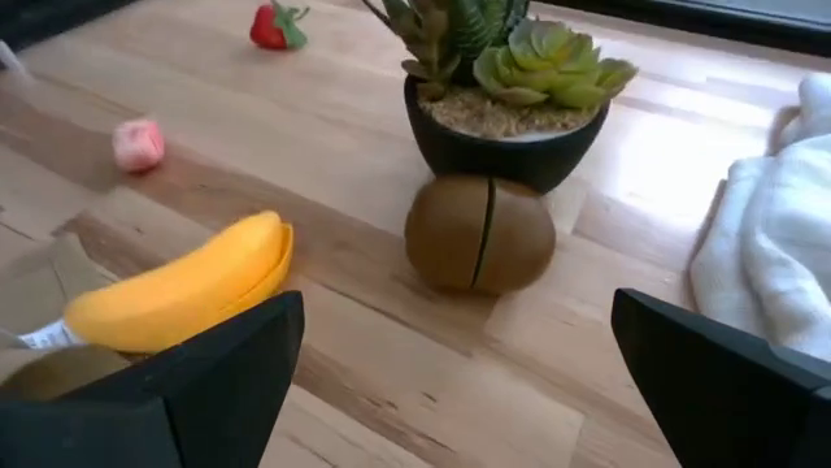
Of the brown kiwi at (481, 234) and the banana, the object with the larger distance to the gripper's fingertips is the banana.
In the photo, the spiky plant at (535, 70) appears, relative to the banana, more to the right.
Horizontally in the image, the dark pot at (535, 163) is, relative to the banana, to the right.
Considering only the image's vertical axis, the way the spiky plant lies from the brown kiwi is up.
